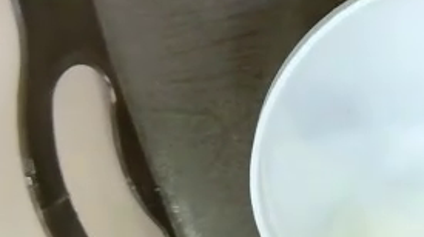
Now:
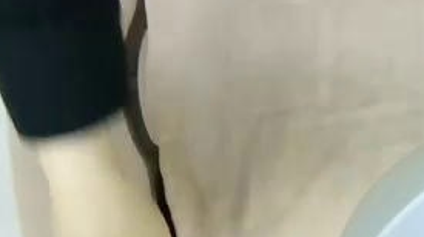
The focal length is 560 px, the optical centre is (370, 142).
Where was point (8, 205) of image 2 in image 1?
out of view
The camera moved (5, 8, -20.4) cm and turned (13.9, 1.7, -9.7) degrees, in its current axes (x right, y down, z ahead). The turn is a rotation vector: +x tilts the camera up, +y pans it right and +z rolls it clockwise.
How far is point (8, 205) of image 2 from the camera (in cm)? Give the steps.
Same point in image 1: out of view, so can't triangulate
Estimated depth ~ 38.6 cm
